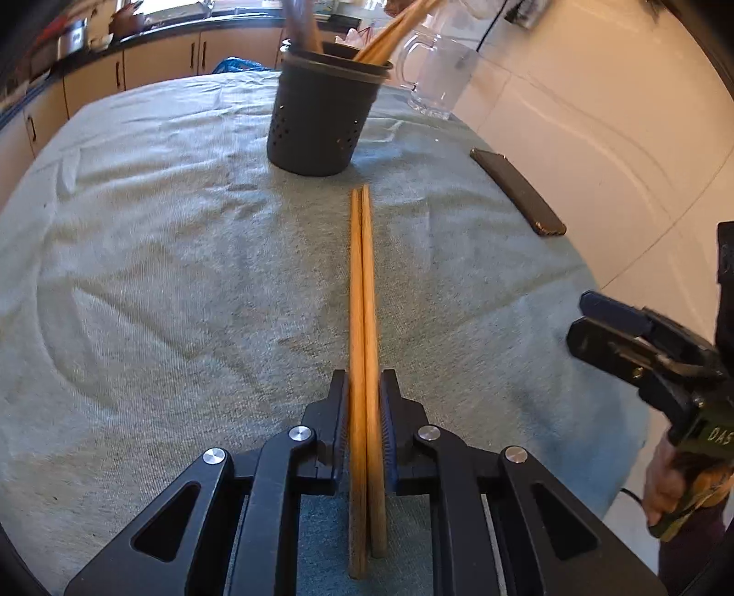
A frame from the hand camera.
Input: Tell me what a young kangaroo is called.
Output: A young kangaroo is called a joey.
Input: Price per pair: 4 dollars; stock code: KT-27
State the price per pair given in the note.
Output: 4 dollars
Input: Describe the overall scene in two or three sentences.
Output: A black gripper reaches over a cloth-covered table, with a pair of long wooden sticks between its jaws. A dark perforated container holding more sticks, a clear glass mug and a flat dark device sit further back. Kitchen cabinets and a counter are in the background, and a hand holds another black device at the right.
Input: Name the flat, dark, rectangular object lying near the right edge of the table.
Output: Probably a smartphone
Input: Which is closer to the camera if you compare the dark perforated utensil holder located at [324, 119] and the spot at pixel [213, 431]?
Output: spot at pixel [213, 431]
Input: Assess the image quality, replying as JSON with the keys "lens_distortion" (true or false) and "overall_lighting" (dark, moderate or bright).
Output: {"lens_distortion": true, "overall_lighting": "moderate"}
